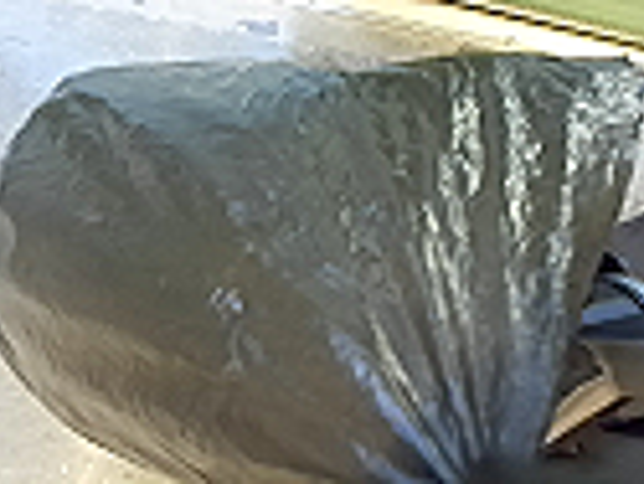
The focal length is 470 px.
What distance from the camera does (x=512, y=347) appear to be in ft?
0.403

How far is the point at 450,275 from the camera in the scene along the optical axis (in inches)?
4.98

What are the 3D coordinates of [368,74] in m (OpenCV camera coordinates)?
(0.017, -0.063, 0.175)

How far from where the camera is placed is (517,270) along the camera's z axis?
0.422 feet

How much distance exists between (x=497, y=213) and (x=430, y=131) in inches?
1.30

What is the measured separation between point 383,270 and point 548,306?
0.047 metres

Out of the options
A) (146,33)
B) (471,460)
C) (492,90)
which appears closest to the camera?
(471,460)

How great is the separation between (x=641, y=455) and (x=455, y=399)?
0.080 metres

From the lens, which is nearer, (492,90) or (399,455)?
(399,455)

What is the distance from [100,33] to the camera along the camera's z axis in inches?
29.14

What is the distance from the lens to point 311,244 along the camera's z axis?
13.5cm

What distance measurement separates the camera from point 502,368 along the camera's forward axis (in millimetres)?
122

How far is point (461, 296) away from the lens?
0.411 ft

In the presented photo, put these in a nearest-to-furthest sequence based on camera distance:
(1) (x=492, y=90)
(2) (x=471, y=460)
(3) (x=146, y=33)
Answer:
(2) (x=471, y=460)
(1) (x=492, y=90)
(3) (x=146, y=33)

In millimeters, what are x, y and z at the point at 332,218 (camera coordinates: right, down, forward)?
(3, -7, 136)

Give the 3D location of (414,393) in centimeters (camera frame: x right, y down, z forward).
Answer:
(2.4, 3.9, 11.9)

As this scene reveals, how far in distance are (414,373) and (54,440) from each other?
2.035 ft

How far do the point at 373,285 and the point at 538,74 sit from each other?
0.096 m

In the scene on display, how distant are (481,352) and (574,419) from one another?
0.092 m

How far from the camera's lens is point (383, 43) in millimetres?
826

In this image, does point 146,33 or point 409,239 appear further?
point 146,33

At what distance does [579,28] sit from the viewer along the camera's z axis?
2.874 feet
